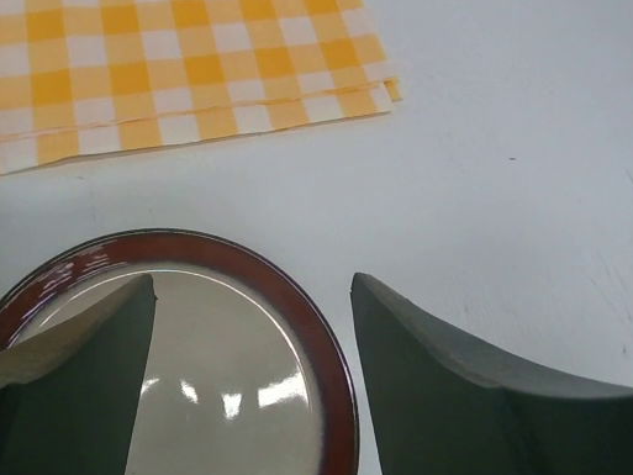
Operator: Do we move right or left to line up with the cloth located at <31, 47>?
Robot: Left
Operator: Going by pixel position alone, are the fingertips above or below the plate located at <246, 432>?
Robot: Above
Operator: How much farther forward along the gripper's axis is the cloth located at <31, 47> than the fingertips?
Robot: 22.0 cm
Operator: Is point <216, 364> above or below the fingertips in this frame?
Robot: Below
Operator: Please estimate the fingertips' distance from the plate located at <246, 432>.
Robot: 13.5 cm
